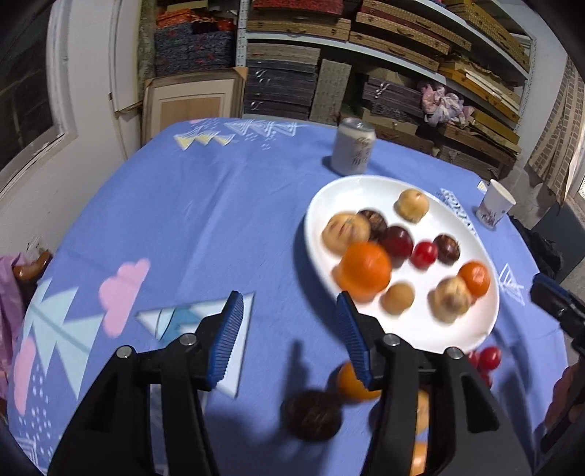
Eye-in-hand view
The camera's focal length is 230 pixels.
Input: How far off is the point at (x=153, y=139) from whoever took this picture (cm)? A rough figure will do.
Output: I'd say 39cm.
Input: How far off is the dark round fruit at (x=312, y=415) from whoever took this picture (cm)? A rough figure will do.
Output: I'd say 11cm.
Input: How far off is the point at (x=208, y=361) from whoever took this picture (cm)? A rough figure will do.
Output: I'd say 7cm.
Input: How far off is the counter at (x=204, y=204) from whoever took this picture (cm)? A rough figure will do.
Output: I'd say 27cm.
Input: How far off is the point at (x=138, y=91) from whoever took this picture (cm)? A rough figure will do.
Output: I'd say 93cm.
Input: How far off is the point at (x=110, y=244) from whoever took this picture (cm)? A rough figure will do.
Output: I'd say 21cm.
